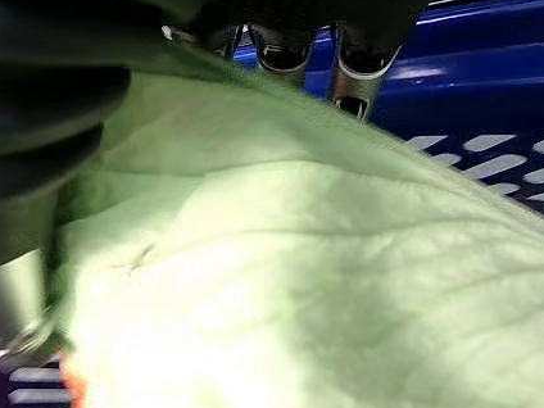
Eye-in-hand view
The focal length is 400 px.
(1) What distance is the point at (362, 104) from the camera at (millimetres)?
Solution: roughly 130 mm
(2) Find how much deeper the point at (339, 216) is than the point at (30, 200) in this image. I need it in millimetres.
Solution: roughly 24 mm
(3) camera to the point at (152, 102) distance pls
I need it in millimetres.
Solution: roughly 89 mm
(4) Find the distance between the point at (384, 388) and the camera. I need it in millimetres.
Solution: roughly 76 mm
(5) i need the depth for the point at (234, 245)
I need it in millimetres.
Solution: roughly 78 mm
